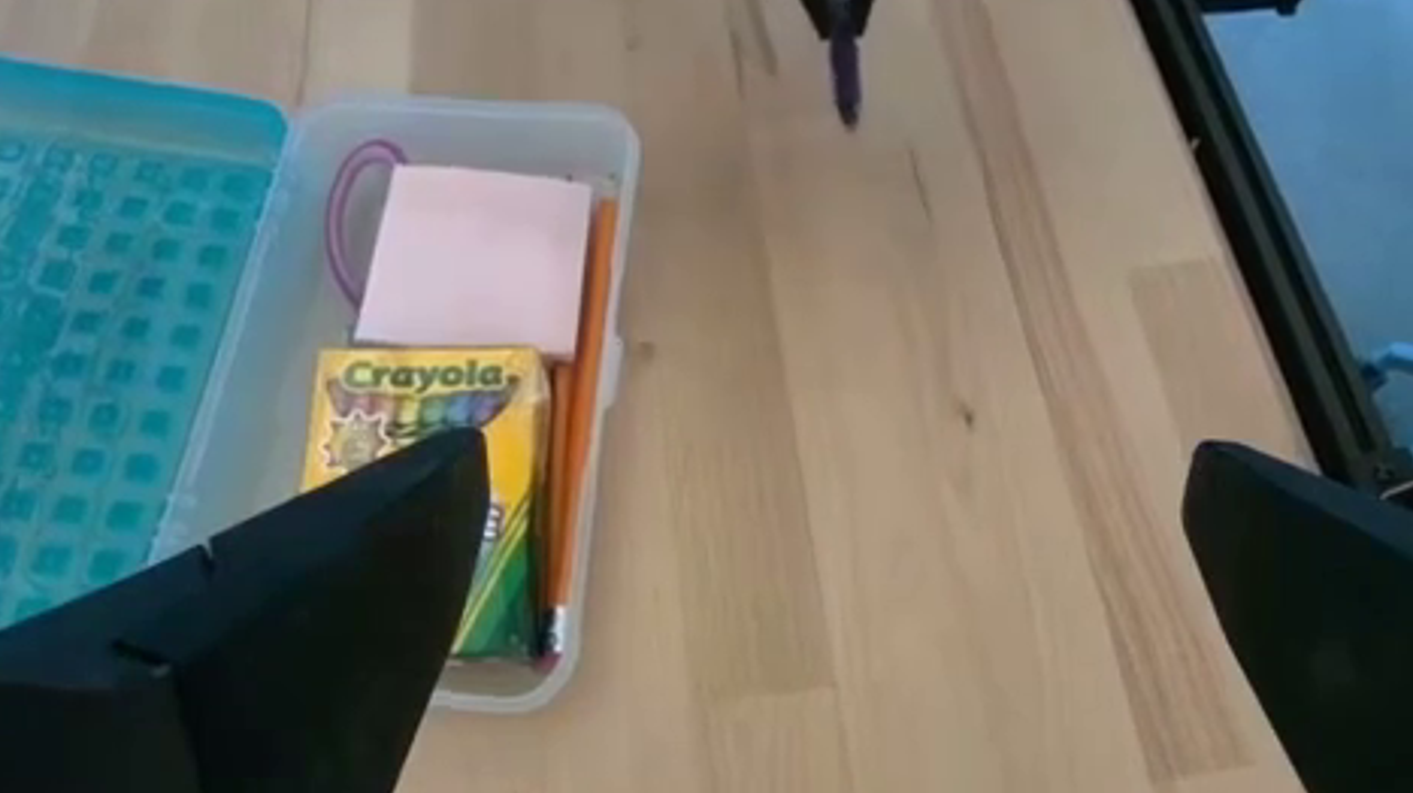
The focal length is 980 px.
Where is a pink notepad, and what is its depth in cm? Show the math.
Location: (476, 273)
Endpoints: (374, 250), (581, 275)
Size in the image = √((581 - 374)² + (275 - 250)²) = 209 px
Physical size ≈ 7.4 cm
Distance from the camera = focal length · physical size / size in the image = 980 · 7.4 / 209 = 34.7 cm
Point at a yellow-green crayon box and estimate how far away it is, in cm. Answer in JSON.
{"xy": [394, 394], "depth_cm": 30.8}
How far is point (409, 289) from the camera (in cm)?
34.2
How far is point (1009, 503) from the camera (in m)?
0.34
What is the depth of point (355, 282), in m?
0.36
